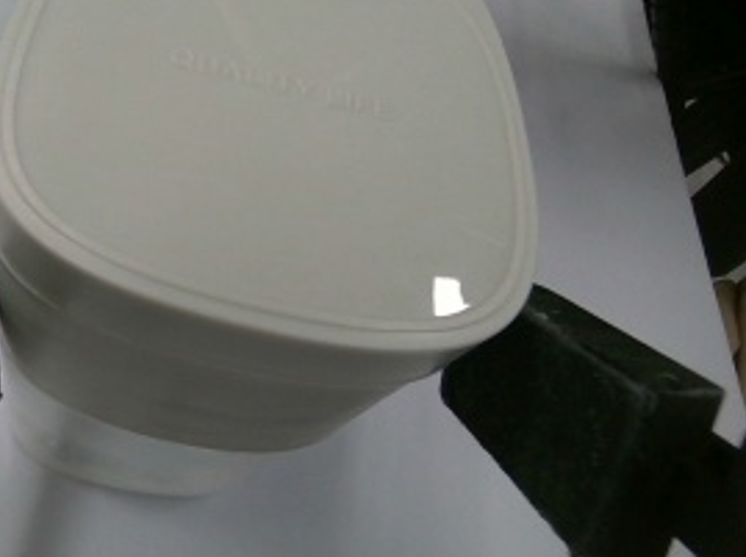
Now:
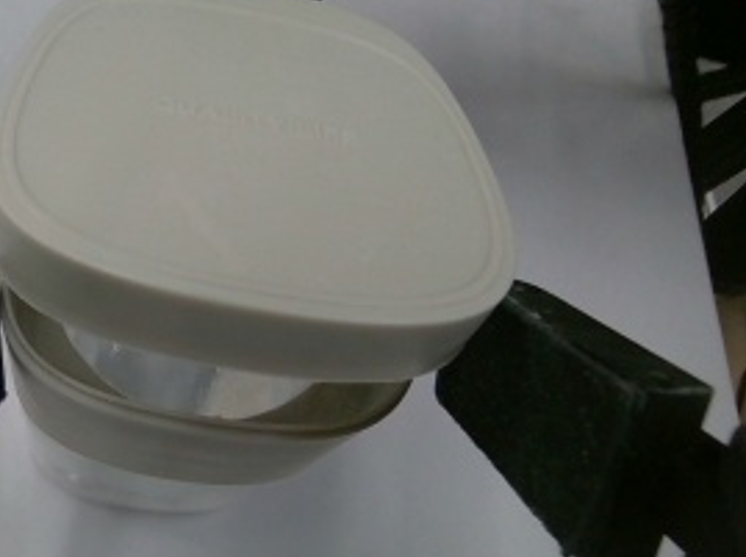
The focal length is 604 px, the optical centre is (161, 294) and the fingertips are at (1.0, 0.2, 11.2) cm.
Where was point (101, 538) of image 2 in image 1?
[84, 522]
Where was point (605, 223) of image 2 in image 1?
[602, 203]
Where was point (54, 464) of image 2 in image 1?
[35, 433]
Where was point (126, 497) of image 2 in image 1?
[112, 475]
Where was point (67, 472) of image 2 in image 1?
[48, 438]
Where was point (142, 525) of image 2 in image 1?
[129, 508]
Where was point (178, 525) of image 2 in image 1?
[168, 510]
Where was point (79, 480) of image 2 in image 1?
[59, 448]
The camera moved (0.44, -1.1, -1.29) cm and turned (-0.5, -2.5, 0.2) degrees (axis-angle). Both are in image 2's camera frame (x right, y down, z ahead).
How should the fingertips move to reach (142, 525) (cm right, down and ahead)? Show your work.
Match in image 1: (129, 508)
Lens distortion: small
With the camera's turn undone = (129, 508) rotated by (0.5, 2.5, -0.2) degrees = (156, 502)
Shift in y = 502 - 525 = -23 px
Pixels from centre = 502 - 294 = 208 px
Depth = (focal length · move down - pixels from centre · move ahead) / shift = (604 · (-1.1) - 208 · (-1.29)) / (-23) = (-664.4 - (-268.32)) / (-23) = -396.08 / (-23) = 17.2 cm
Right of the camera = (x - centre x) · depth / focal length = (142 - 161) · 17.2 / 604 = -0.5 cm
Down from the camera = (y - centre y) · depth / focal length = (525 - 294) · 17.2 / 604 = 6.6 cm
From the fingertips = (right, down, depth) - fingertips = (-0.5, 6.6, 17.2) - (1.0, 0.2, 11.2) = (-1.5, 6.4, 6.0) cm
Between the fingers? no
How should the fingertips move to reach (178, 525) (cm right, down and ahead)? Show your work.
Match in image 1: (168, 510)
Lens distortion: small
With the camera's turn undone = (168, 510) rotated by (0.5, 2.5, -0.2) degrees = (195, 504)
Shift in y = 504 - 525 = -21 px
Pixels from centre = 504 - 294 = 210 px
Depth = (focal length · move down - pixels from centre · move ahead) / shift = (604 · (-1.1) - 210 · (-1.29)) / (-21) = (-664.4 - (-270.9)) / (-21) = -393.5 / (-21) = 18.7 cm
Right of the camera = (x - centre x) · depth / focal length = (178 - 161) · 18.7 / 604 = 0.5 cm
Down from the camera = (y - centre y) · depth / focal length = (525 - 294) · 18.7 / 604 = 7.2 cm
From the fingertips = (right, down, depth) - fingertips = (0.5, 7.2, 18.7) - (1.0, 0.2, 11.2) = (-0.5, 7.0, 7.5) cm
Between the fingers? no
